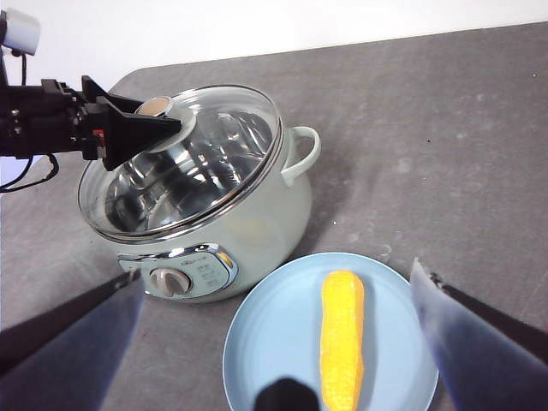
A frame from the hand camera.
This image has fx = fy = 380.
Question: what's the forward distance to the corn @ (340, 338) from the fingertips along the tool axis
(Unit: inches) Use a full sentence.
Answer: Counting only the direction the gripper points, the corn @ (340, 338) is ahead of the jaw tips by 6 in.

Question: Project the fingertip-to-plate @ (265, 342) vector onto the approach axis: how long is it? (Unit: inches) Use a full sentence.
Answer: Measured along the approach axis, the fingertips are short of the plate @ (265, 342) by 8 in.

Question: Side of the corn @ (340, 338) with respect to the end effector: left or right? Use a full sentence.
Answer: In this image, the corn @ (340, 338) sits on the gripper's right.

Question: Please say if the plate @ (265, 342) is on the left or right of the tool. Use a full sentence.
Answer: In the photo, the plate @ (265, 342) is found to the left of the gripper.

